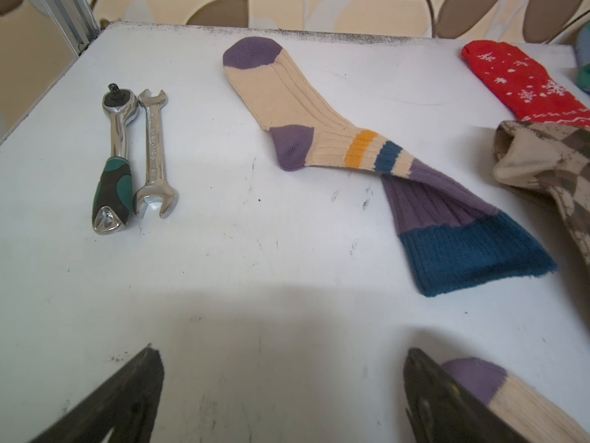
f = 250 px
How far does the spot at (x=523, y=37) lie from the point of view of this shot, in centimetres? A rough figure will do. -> 37 centimetres.
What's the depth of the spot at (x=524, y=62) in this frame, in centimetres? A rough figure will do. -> 31 centimetres.
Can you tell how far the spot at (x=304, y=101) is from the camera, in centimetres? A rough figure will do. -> 25 centimetres.
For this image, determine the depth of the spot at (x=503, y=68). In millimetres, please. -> 300 millimetres.
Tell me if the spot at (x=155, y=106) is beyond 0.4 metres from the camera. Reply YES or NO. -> NO.
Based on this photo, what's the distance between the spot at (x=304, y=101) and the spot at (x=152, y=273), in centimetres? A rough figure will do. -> 20 centimetres.
